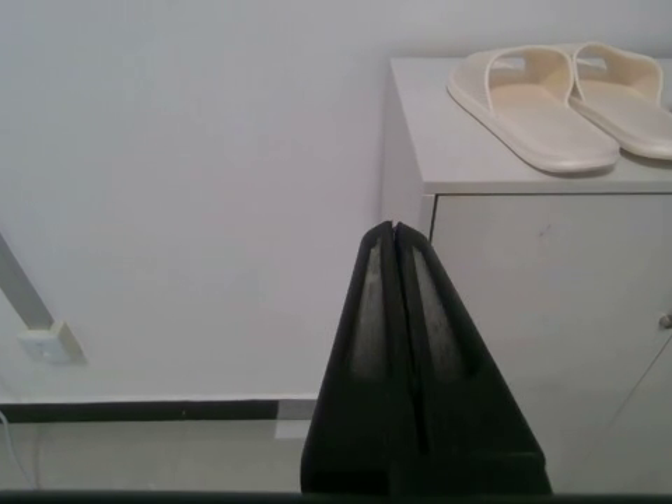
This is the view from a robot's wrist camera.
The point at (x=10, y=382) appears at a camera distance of 37.6 in.
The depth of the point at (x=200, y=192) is 26.7 in.
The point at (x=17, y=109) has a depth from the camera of 23.7 in.
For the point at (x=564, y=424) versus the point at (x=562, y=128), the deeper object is the point at (x=564, y=424).
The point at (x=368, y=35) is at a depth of 21.9 in.
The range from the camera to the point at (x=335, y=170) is 25.9 in.
